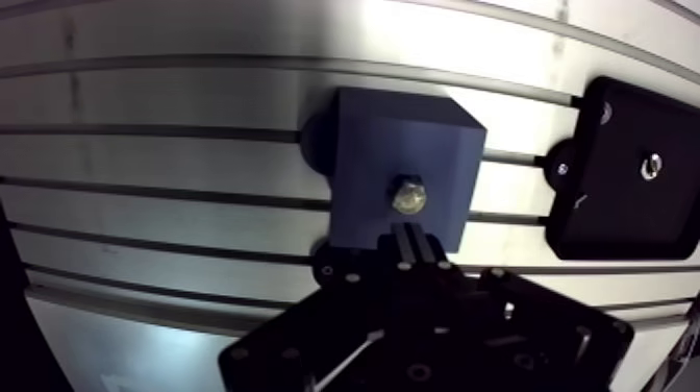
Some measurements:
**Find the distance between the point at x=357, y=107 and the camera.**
20.3 cm.

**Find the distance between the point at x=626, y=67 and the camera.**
23.0 cm.

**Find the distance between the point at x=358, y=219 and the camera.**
21.2 cm.

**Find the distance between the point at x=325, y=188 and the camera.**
28.2 cm.

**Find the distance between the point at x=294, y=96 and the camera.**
25.1 cm.

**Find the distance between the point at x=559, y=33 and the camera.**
22.7 cm.

